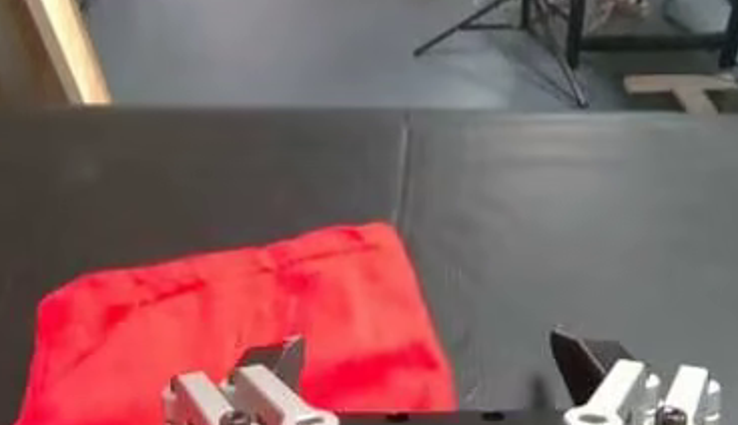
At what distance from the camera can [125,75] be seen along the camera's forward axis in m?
2.367

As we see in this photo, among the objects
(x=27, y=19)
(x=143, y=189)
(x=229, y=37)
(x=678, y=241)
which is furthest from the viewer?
(x=229, y=37)

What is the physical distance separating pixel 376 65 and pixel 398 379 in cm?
209.7

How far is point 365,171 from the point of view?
0.331 metres

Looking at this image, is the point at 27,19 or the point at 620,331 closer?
the point at 620,331

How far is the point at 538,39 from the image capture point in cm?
226.8

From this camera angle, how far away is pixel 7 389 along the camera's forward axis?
24.4 cm

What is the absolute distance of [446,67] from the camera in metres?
2.201

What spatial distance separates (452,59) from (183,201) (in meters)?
2.020

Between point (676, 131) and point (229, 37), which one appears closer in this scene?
point (676, 131)

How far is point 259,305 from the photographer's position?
26.8 centimetres

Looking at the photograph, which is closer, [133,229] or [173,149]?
[133,229]

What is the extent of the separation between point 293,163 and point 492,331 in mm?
144

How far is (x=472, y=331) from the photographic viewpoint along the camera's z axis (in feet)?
0.809

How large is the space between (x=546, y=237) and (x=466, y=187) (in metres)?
0.049

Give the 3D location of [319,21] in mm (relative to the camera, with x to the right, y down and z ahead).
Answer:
(-192, -758, 2604)

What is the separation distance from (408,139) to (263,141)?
78 millimetres

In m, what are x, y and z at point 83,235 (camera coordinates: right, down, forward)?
(-0.131, 0.010, 0.308)

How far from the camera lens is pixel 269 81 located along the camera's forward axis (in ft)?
7.352

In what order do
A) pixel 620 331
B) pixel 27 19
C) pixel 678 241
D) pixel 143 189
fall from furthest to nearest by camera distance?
pixel 27 19 → pixel 143 189 → pixel 678 241 → pixel 620 331

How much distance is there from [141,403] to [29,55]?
92.6cm

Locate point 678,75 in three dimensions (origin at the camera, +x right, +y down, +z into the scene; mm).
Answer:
(979, -434, 2023)

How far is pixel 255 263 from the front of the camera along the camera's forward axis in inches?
10.54
